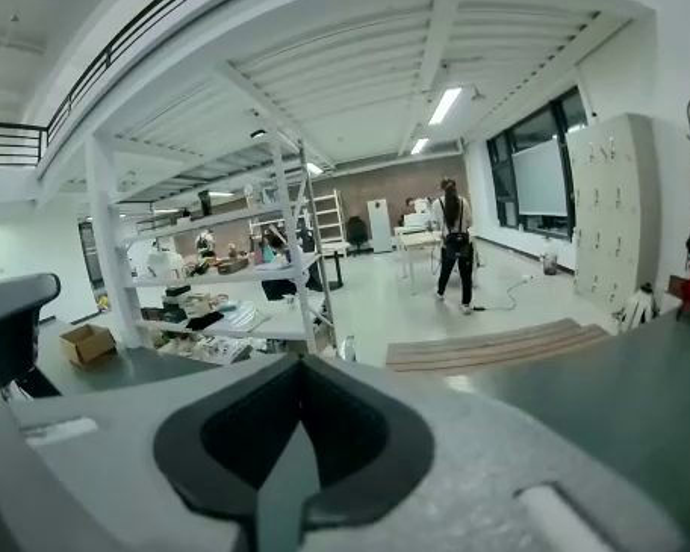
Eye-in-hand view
How far does pixel column 463, row 309 sit from pixel column 106, row 328?
A. 3.96 meters
B. 1.04 meters
C. 0.53 meters
D. 2.03 meters
=> A
is pixel column 383, row 183 behind pixel column 463, row 309 depth-wise
A. No
B. Yes
=> B
How far do you reckon pixel column 323, row 301 is from pixel column 170, row 368?
A. 3.54 meters
B. 0.91 meters
C. 1.43 meters
D. 2.25 meters
=> C
Does pixel column 412, row 180 fall at a range of less than 10 meters from the camera?
A. Yes
B. No
=> A
